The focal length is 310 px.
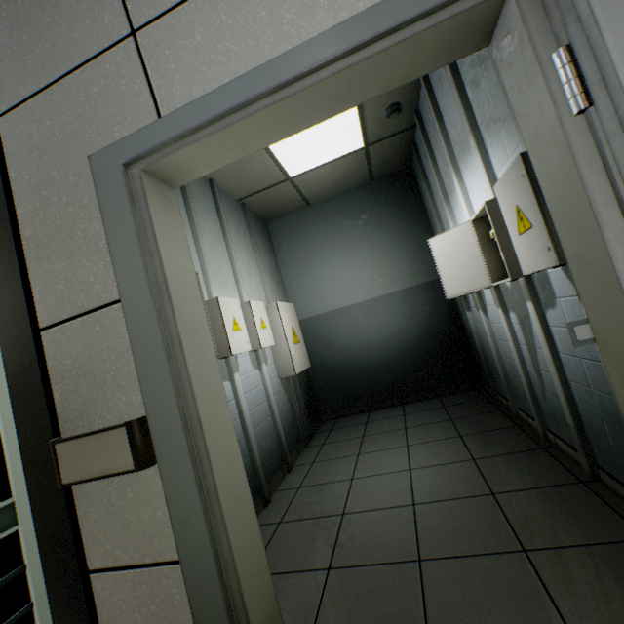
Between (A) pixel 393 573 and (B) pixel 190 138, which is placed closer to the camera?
(B) pixel 190 138

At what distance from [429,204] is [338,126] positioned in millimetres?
1660

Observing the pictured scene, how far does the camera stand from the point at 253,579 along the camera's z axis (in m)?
1.14

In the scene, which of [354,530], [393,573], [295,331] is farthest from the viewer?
[295,331]

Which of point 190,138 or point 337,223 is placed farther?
point 337,223

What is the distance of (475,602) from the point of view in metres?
1.32

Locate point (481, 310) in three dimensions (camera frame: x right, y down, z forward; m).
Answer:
(1.68, -0.01, 3.10)

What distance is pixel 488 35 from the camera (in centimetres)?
104

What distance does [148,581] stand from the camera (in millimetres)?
1177

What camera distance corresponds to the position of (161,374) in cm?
114

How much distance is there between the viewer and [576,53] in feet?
2.69

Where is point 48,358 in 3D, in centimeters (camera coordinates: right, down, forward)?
(-112, 20, 132)

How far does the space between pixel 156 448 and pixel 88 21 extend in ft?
5.72

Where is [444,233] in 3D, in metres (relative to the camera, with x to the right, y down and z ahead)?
(1.03, -0.61, 2.44)

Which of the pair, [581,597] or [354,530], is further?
[354,530]

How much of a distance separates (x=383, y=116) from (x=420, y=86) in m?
0.42

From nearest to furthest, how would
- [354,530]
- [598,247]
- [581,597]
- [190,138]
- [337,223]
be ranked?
[598,247] < [190,138] < [581,597] < [354,530] < [337,223]

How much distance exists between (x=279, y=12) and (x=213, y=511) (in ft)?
5.76

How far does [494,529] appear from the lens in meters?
1.69

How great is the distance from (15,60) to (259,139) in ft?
4.01

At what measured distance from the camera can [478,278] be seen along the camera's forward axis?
7.51 feet

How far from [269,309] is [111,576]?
2.79 m

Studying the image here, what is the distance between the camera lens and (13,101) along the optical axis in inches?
55.0
